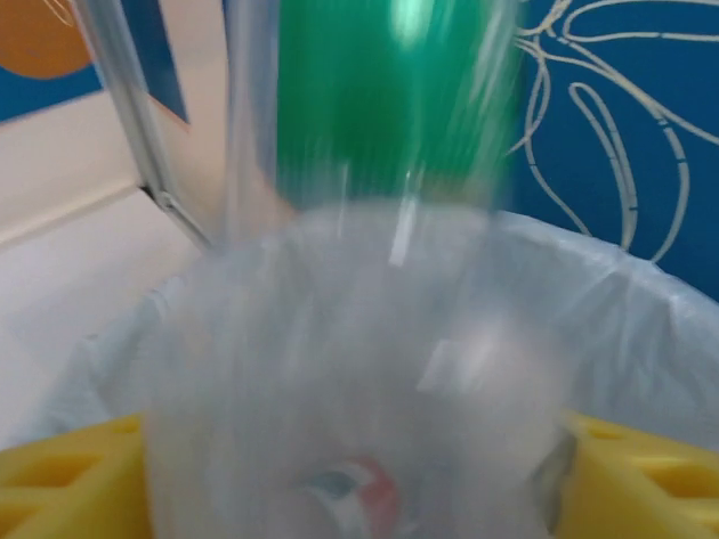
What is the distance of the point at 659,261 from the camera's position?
20.3 cm

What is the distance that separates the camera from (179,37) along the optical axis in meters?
0.419

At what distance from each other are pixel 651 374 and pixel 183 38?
451 millimetres

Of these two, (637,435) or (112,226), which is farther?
(112,226)

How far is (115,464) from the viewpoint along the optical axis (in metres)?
0.067

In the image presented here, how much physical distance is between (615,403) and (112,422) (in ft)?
0.724

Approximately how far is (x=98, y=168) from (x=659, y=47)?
2.098ft

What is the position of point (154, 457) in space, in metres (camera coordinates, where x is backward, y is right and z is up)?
(-0.079, -0.036, -0.033)

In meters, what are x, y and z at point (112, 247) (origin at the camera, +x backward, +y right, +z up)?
(-0.550, -0.306, 0.027)

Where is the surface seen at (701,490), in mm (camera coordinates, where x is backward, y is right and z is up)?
(-69, 53, -34)

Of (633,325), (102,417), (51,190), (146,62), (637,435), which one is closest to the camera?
(637,435)

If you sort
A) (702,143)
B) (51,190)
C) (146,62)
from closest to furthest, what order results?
(702,143), (146,62), (51,190)

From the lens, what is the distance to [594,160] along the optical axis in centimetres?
20.1

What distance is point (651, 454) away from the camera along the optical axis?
0.071 m

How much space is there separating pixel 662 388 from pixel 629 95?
0.415 ft

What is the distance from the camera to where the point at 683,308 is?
17.7 centimetres

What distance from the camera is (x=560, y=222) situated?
0.751 feet

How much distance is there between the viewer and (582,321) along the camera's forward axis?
0.210 m

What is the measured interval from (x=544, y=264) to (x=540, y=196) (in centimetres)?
4.5

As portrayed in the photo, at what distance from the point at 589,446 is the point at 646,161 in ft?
0.515

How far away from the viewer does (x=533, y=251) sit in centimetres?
20.3

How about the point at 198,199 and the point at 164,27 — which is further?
the point at 198,199

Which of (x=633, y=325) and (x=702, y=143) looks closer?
(x=702, y=143)
